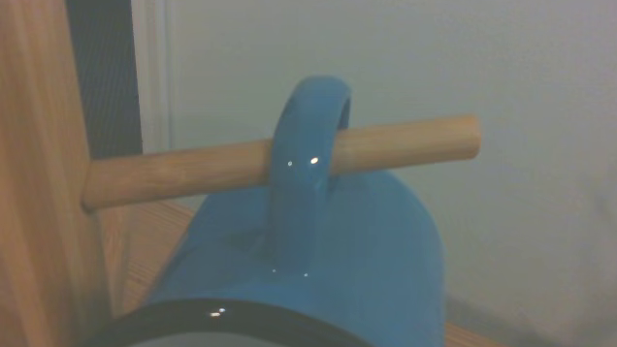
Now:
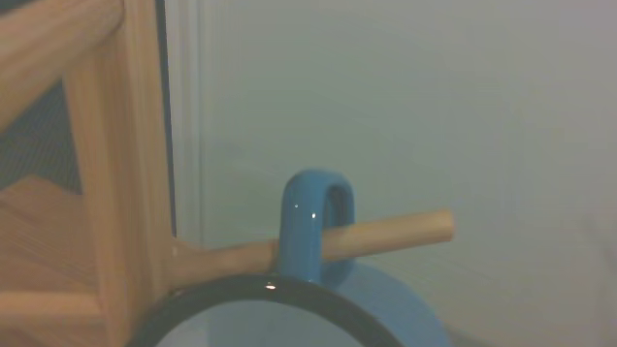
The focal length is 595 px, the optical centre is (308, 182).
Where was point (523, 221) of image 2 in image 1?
[508, 175]
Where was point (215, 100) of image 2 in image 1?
[184, 50]
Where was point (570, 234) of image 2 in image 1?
[557, 187]
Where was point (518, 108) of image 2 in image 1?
[506, 52]
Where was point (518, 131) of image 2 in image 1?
[505, 78]
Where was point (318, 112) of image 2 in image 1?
[294, 62]
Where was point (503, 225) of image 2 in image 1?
[487, 180]
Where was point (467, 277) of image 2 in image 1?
[448, 236]
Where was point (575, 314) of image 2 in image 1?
[560, 272]
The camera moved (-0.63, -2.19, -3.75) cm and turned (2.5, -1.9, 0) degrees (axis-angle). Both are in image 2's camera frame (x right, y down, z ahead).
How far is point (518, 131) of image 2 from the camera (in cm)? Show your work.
In image 1: (505, 78)
Lens distortion: small
Without the rotation = (505, 78) rotated by (-2.5, 1.9, 0) degrees = (526, 104)
Shift in y = 104 - 131 = -27 px
Pixels from centre = 104 - 182 = -78 px
Depth = (focal length × move down - pixels from centre × move ahead) / shift = (595 × (-2.19) - (-78) × (-3.75)) / (-27) = (-1303.05 - 292.5) / (-27) = -1595.55 / (-27) = 59.1 cm
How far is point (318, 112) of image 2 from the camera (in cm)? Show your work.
In image 1: (294, 62)
Lens distortion: small
Without the rotation = (294, 62) rotated by (-2.5, 1.9, 0) degrees = (314, 89)
Shift in y = 89 - 112 = -23 px
Pixels from centre = 89 - 182 = -93 px
Depth = (focal length × move down - pixels from centre × move ahead) / shift = (595 × (-2.19) - (-93) × (-3.75)) / (-23) = (-1303.05 - 348.75) / (-23) = -1651.8 / (-23) = 71.8 cm
